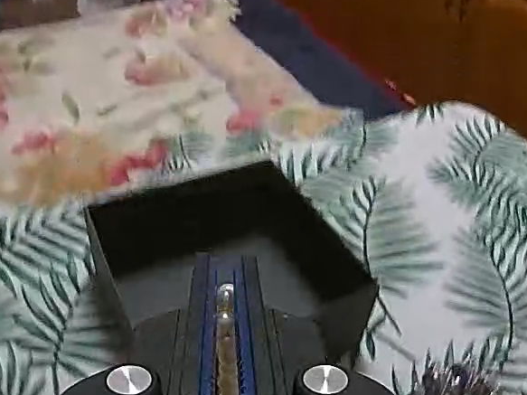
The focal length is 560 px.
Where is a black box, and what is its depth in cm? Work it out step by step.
Position in the image: (147, 237)
Edge pixels: (87, 226), (365, 271)
Apparent size = √((365 - 87)² + (271 - 226)²) = 282 px
Physical size ≈ 16.6 cm
Distance = focal length × physical size / apparent size = 560 × 16.6 / 282 = 33.0 cm
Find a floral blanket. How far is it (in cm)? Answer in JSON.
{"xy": [494, 258], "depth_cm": 36.7}
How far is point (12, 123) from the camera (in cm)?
102.2
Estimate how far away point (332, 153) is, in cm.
46.7
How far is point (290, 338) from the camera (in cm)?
9.6
